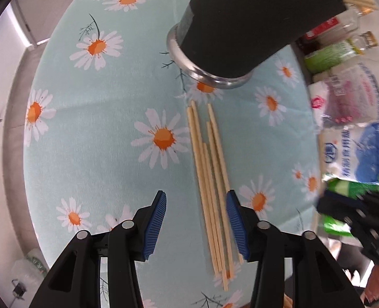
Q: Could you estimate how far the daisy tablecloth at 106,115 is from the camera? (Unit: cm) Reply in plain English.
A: Looking through the camera, the daisy tablecloth at 106,115 is about 13.1 cm away.
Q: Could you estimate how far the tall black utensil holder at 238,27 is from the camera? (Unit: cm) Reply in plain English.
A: Looking through the camera, the tall black utensil holder at 238,27 is about 8.9 cm away.
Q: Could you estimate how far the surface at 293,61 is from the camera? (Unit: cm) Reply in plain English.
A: Looking through the camera, the surface at 293,61 is about 23.2 cm away.
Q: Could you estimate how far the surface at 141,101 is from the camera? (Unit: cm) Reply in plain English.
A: Looking through the camera, the surface at 141,101 is about 14.2 cm away.
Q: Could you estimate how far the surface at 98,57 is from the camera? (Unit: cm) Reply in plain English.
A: Looking through the camera, the surface at 98,57 is about 12.9 cm away.
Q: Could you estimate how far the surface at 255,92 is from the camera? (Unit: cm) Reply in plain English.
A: Looking through the camera, the surface at 255,92 is about 18.7 cm away.
